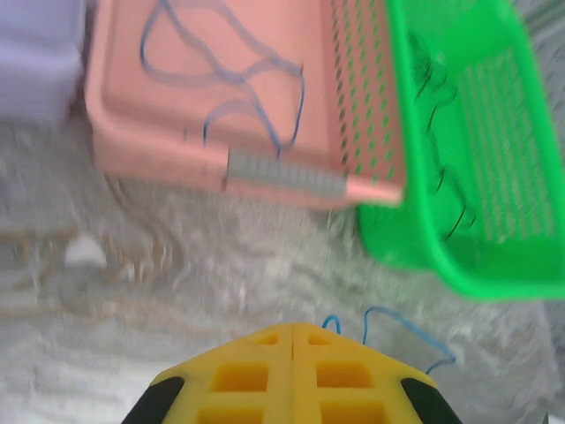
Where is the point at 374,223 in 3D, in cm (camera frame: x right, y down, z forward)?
(7.6, 0.9, 29.9)

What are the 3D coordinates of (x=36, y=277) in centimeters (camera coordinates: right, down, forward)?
(-13.7, 3.6, 18.8)

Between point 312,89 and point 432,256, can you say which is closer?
point 432,256

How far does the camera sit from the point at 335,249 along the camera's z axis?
30.8cm

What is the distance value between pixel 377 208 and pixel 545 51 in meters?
0.55

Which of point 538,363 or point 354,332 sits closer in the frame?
point 354,332

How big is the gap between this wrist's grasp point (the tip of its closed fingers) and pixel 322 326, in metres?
0.20

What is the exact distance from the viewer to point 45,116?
0.20 meters

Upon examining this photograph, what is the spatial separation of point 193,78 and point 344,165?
144 mm

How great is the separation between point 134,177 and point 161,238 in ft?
0.14

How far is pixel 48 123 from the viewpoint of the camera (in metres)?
0.20

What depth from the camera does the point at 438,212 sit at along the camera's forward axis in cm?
39.5

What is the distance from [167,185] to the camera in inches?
9.42

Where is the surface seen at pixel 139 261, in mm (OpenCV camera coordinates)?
(-93, 31, 218)

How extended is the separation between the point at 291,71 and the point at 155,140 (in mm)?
207

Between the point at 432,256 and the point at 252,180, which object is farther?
the point at 432,256

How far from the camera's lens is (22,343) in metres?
0.18

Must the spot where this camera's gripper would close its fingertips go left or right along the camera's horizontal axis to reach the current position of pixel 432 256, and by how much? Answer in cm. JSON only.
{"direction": "right", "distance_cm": 9.5}

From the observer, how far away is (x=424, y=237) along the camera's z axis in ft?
0.75

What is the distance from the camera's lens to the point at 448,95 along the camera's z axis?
47.2 centimetres

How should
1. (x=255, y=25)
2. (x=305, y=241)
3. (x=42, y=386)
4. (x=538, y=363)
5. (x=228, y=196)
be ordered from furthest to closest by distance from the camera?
(x=538, y=363) > (x=255, y=25) > (x=305, y=241) > (x=228, y=196) > (x=42, y=386)

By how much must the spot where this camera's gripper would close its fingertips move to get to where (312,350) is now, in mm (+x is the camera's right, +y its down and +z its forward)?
(4, -6, -19)

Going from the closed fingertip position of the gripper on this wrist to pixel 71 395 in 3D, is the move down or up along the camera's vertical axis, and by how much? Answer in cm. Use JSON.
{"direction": "down", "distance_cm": 6.3}

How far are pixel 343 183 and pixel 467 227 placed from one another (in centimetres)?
27.9

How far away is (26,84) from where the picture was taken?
16.0 cm

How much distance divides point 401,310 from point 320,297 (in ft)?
0.32

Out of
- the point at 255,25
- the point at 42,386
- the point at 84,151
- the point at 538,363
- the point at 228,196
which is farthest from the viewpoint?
the point at 538,363
